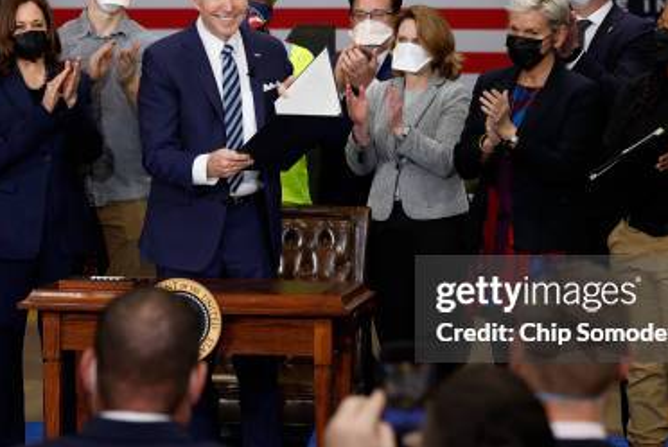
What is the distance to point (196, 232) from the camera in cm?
1049

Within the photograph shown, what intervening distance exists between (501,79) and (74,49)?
186cm

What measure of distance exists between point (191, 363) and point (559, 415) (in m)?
0.66

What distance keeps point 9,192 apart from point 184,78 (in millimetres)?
1149

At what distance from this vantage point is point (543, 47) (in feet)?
37.2

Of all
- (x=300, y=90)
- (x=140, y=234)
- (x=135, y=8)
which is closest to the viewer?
(x=300, y=90)

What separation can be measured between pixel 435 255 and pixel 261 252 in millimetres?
1260

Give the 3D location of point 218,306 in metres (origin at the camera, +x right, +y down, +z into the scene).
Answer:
(-0.34, 0.24, 9.89)

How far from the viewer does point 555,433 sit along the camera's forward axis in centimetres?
571

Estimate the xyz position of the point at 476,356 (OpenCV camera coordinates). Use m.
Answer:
(0.56, 0.52, 13.11)

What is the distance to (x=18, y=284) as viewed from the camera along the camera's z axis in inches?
453

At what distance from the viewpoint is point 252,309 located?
992 cm

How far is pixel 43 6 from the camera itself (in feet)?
37.7

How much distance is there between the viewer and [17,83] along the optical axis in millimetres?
11552

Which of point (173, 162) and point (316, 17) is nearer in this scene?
point (173, 162)

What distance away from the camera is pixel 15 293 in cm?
1149

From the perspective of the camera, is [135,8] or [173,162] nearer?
[173,162]

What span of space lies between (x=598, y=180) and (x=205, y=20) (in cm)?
146

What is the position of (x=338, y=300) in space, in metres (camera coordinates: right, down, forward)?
(0.01, 0.23, 9.99)

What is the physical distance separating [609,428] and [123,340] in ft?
26.1

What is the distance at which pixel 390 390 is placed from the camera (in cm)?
578

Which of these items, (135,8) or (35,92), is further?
(135,8)

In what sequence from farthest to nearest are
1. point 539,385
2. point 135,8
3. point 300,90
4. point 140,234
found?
point 135,8, point 140,234, point 300,90, point 539,385
